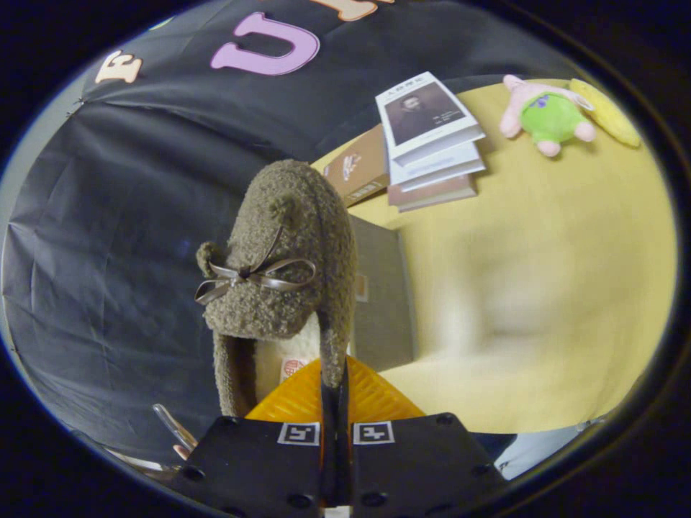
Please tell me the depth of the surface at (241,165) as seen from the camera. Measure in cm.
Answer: Somewhere near 84.5 centimetres.
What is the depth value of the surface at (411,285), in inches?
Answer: 16.6 inches, roughly.
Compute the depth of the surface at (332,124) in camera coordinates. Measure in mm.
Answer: Roughly 804 millimetres from the viewpoint.
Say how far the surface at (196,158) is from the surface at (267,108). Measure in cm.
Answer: Looks like 36.2 centimetres.
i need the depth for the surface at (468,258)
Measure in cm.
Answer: 35.2 centimetres, roughly.
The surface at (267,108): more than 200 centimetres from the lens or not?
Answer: Nope.
